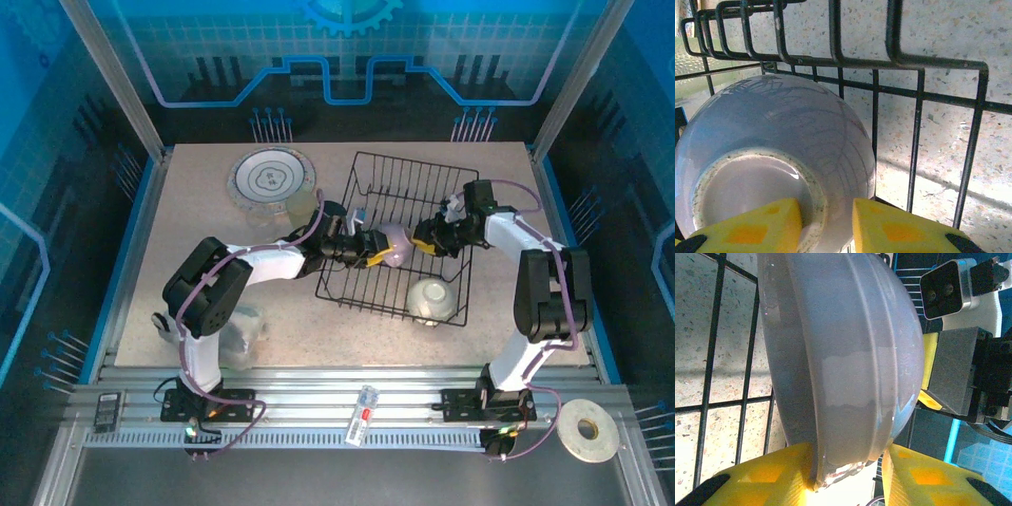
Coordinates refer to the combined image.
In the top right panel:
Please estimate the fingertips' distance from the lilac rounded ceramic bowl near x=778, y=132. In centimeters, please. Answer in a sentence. The Euclidean distance from the gripper fingertips to the lilac rounded ceramic bowl near x=778, y=132 is 3.6 cm.
